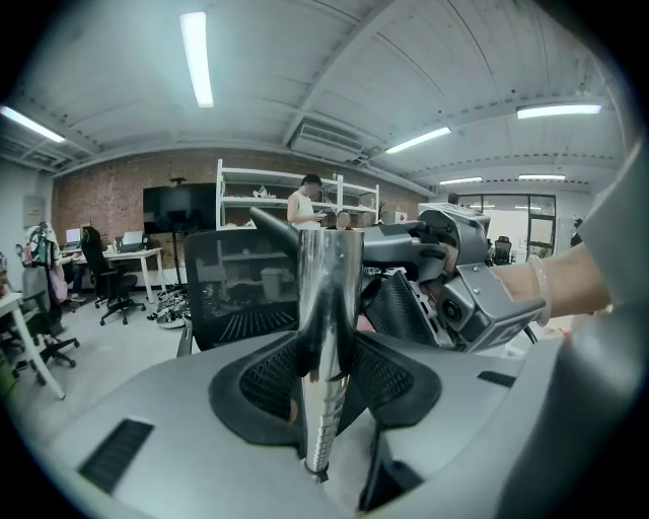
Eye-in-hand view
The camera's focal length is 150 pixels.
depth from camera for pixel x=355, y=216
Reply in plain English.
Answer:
Pixel x=355, y=216 sits 4.13 m from the camera.
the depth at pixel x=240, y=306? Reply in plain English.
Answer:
Pixel x=240, y=306 lies at roughly 0.57 m from the camera.
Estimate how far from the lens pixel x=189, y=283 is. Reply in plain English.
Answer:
From the viewpoint of this photo, pixel x=189, y=283 is 0.46 m away.
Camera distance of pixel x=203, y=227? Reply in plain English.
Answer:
From the lens, pixel x=203, y=227 is about 2.10 m away.
